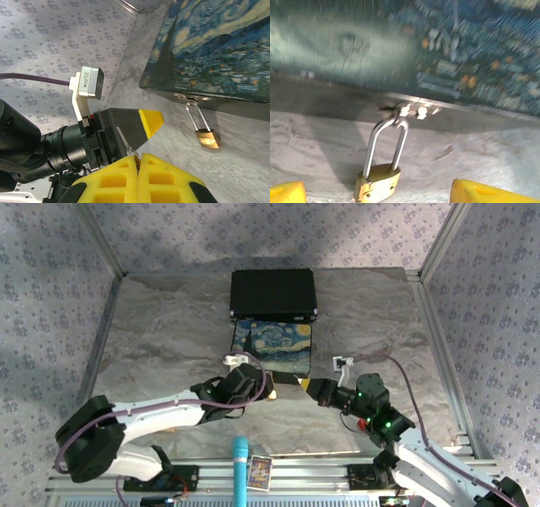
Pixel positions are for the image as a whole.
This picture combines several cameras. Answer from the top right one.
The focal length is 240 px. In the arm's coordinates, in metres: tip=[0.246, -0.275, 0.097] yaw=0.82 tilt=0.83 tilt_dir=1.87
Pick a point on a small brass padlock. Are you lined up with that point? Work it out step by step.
Small brass padlock: pixel (377, 183)
Spot straight below the gripper: (322, 181)
Offset right in the image ≈ 0.029 m
Offset up in the image ≈ 0.000 m
Image right, in the arm's axes = (cos(yaw), sin(yaw)) = (cos(0.82), sin(0.82)) = (0.682, 0.731)
Image up, in the arm's axes = (-sin(yaw), cos(yaw)) = (-0.731, 0.682)
Move = offset right × image right + offset up × image up = 0.029 × (0.682, 0.731) + 0.000 × (-0.731, 0.682) = (0.020, 0.021) m
Target = tip + move = (0.246, -0.275) + (0.020, 0.021) = (0.266, -0.254) m
Length of the move = √(0.020² + 0.021²) = 0.029 m
Lined up (within 0.02 m)? 0.029 ≥ 0.02, so no
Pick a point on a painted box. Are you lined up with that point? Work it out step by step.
Painted box: pixel (358, 26)
Spot straight below the gripper: (322, 181)
Offset right in the image ≈ -0.013 m (measured in the arm's xy plane; from this camera angle, the point appears right of the landing spot)
Offset up in the image ≈ 0.066 m
Image right, in the arm's axes = (cos(yaw), sin(yaw)) = (cos(0.82), sin(0.82)) = (0.682, 0.731)
Image up, in the arm's axes = (-sin(yaw), cos(yaw)) = (-0.731, 0.682)
Move = offset right × image right + offset up × image up = -0.013 × (0.682, 0.731) + 0.066 × (-0.731, 0.682) = (-0.057, 0.036) m
Target = tip + move = (0.246, -0.275) + (-0.057, 0.036) = (0.189, -0.239) m
Length of the move = √((-0.057)² + 0.036²) = 0.067 m
Lined up (within 0.02 m)? 0.067 ≥ 0.02, so no
